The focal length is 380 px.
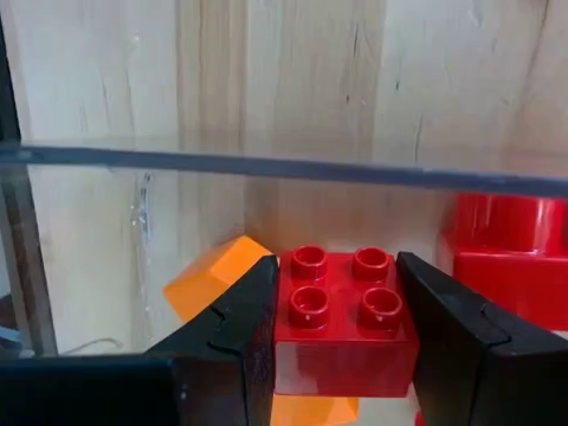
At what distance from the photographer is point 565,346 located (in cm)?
5.8

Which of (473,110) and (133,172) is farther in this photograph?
(133,172)

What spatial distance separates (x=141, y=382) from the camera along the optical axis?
0.036m

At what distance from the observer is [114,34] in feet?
0.455

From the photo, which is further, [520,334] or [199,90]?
[199,90]

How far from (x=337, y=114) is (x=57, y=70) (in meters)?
0.107

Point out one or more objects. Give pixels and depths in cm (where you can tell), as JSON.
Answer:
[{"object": "clear tray", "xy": [284, 166]}, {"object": "orange brick", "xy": [208, 278], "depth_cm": 12.8}]

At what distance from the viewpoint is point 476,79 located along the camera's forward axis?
0.112 m

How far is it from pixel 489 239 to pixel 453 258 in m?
0.013

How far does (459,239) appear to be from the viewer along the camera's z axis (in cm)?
11.5

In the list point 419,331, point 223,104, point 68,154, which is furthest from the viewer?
point 68,154

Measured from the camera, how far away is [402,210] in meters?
0.130

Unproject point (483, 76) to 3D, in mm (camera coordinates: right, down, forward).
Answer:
(60, -41, 112)

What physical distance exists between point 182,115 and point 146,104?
15mm

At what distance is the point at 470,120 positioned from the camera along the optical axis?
11.6 cm

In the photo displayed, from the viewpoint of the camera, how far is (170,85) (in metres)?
0.139

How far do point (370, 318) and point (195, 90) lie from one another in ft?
0.324

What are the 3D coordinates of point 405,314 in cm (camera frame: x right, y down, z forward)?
(2.8, 2.3, 8.7)
